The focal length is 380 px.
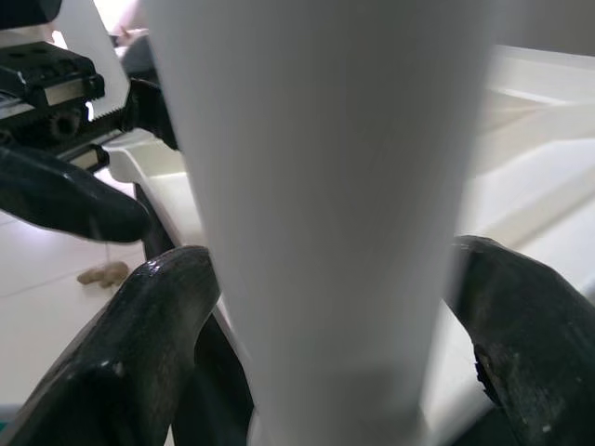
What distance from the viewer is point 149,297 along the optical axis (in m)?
0.068

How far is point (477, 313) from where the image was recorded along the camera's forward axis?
0.256 ft

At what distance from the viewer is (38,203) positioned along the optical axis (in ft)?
0.383

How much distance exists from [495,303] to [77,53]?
0.160 m

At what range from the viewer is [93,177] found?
0.119 meters

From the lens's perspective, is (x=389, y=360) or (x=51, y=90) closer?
(x=389, y=360)

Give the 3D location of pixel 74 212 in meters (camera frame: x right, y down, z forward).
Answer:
(-0.069, -0.002, 0.115)

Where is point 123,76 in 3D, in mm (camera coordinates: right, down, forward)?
(-74, -60, 159)

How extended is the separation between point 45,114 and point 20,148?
19 millimetres

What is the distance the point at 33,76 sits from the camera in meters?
0.124

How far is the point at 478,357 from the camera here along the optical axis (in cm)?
7.9

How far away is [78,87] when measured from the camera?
13.9 centimetres

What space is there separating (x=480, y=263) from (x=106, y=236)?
0.106m

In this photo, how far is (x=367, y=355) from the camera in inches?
2.74

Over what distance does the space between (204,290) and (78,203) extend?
0.208 ft

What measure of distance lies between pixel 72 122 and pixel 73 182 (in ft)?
0.141

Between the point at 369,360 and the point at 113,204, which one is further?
the point at 113,204

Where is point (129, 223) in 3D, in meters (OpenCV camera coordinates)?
(-0.053, 0.002, 0.119)

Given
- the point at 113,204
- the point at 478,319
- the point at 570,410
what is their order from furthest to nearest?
the point at 113,204, the point at 478,319, the point at 570,410

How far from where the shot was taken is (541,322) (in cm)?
6.4

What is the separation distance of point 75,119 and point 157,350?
0.385ft

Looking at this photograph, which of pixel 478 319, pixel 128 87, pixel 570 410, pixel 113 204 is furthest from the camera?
pixel 128 87

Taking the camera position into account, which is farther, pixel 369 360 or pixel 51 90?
pixel 51 90
